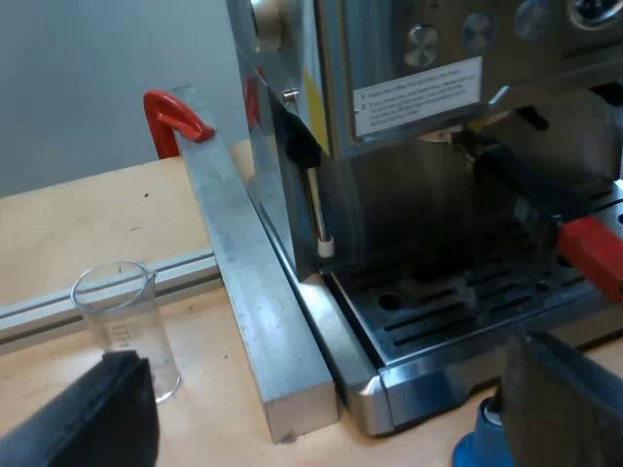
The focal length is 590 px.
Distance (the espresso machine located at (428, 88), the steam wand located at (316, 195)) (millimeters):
159
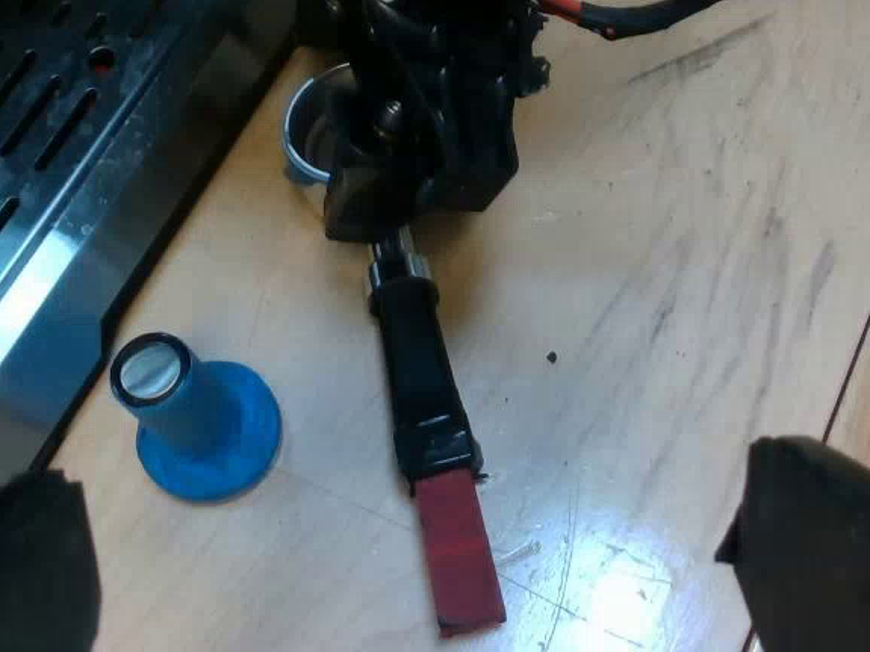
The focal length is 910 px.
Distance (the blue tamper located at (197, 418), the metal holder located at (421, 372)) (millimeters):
75
